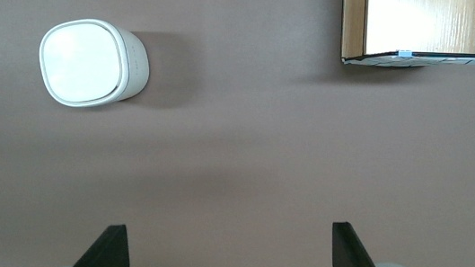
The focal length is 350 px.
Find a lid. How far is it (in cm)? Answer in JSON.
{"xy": [78, 51], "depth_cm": 52.0}
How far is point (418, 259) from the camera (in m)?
0.677
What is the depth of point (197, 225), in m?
0.682
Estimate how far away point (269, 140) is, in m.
0.660
